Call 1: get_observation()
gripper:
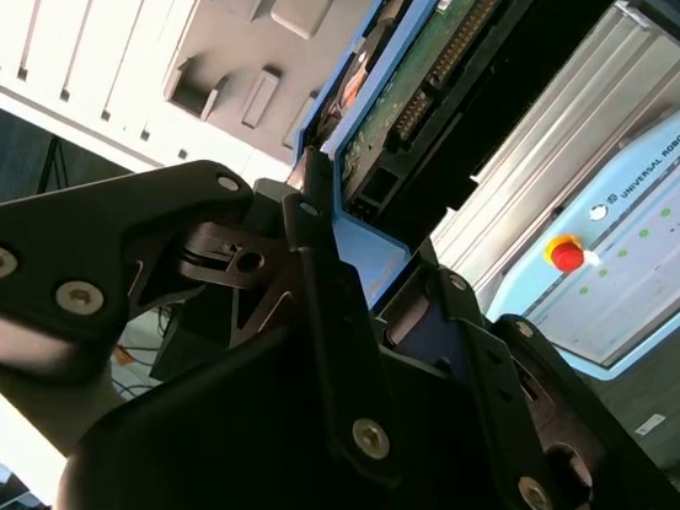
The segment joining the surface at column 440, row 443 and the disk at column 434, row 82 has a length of 8.6 cm.
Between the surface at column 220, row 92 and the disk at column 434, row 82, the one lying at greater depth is the surface at column 220, row 92.
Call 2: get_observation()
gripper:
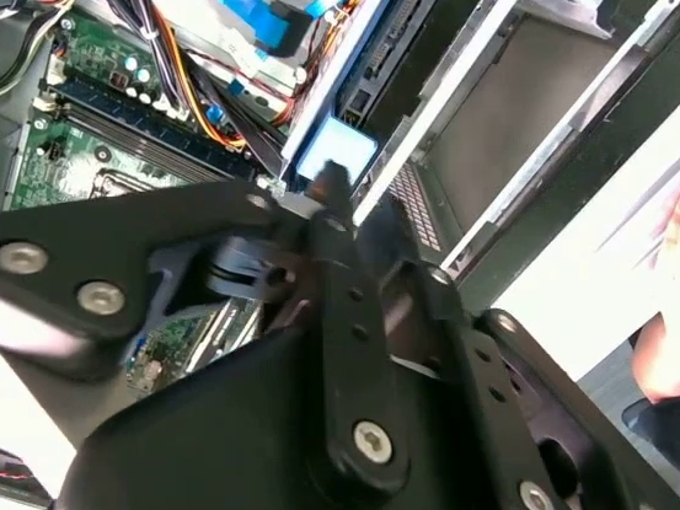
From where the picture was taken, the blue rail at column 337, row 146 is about 18.5 cm away.
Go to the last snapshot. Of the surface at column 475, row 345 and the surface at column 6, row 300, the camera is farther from the surface at column 475, row 345.
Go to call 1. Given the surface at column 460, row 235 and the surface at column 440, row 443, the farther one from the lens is the surface at column 460, row 235.
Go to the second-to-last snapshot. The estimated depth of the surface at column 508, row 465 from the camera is 7.7 cm.
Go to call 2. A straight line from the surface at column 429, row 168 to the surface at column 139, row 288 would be 27.7 cm long.
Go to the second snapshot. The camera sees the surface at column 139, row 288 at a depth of 7.5 cm.
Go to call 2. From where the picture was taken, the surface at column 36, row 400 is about 6.3 cm away.
